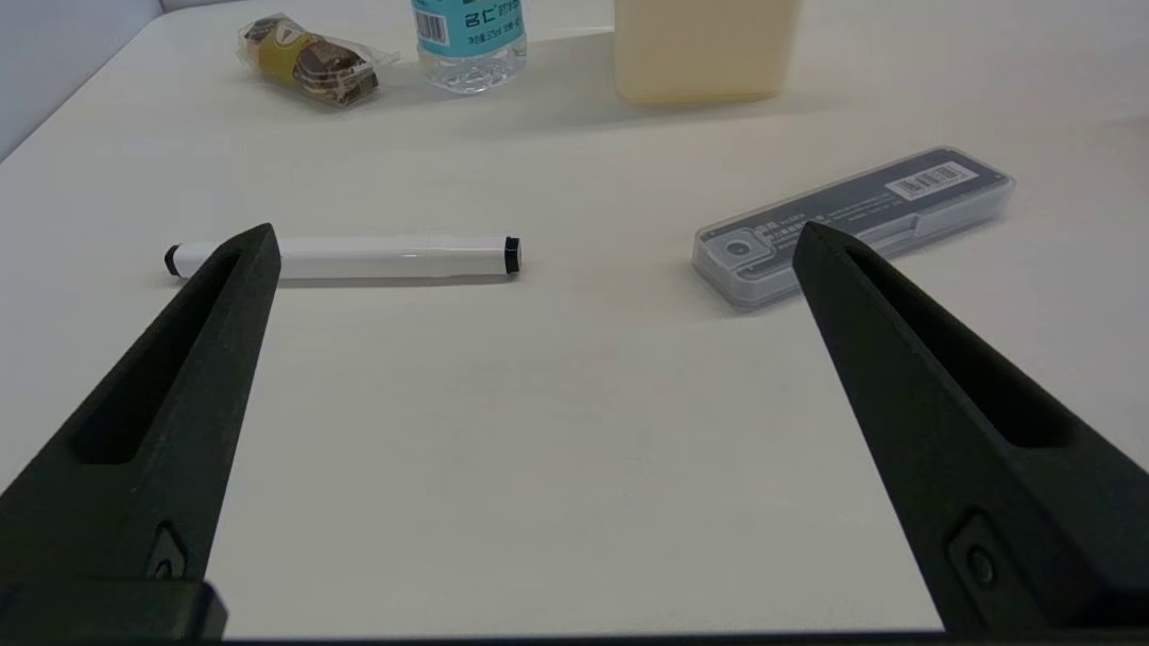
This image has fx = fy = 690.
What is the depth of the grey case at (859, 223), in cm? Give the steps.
Physical size ≈ 12.8 cm
Edges: (703, 278), (1004, 173)
Size in the image = √((1004 − 703)² + (278 − 173)²) = 319 px
Distance = focal length × physical size / size in the image = 690 × 12.8 / 319 = 27.7 cm
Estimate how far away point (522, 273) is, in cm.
27.8
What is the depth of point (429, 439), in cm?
22.1
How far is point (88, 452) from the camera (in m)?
0.075
